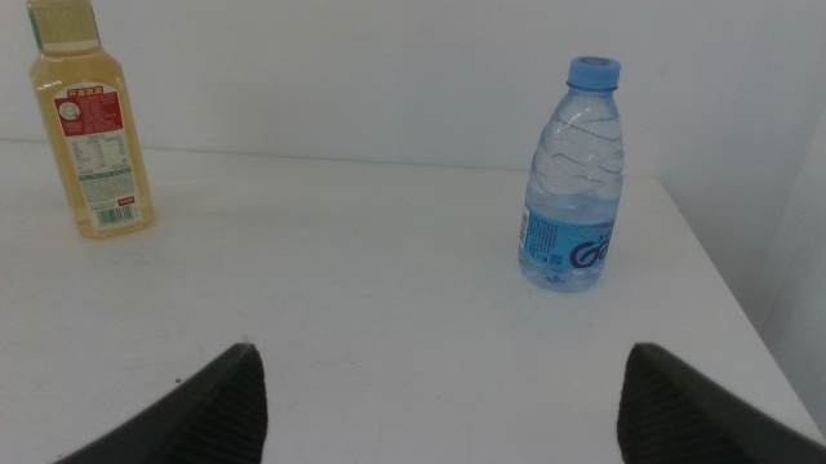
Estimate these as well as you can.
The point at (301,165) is 0.000 m above the tabletop.
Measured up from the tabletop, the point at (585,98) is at 0.146 m.
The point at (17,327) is 0.000 m above the tabletop.
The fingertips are 0.165 m off the tabletop.
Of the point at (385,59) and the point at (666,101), the point at (666,101) is lower.
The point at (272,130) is 0.027 m above the tabletop.
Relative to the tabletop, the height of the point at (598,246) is 0.045 m.
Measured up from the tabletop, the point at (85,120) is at 0.099 m.
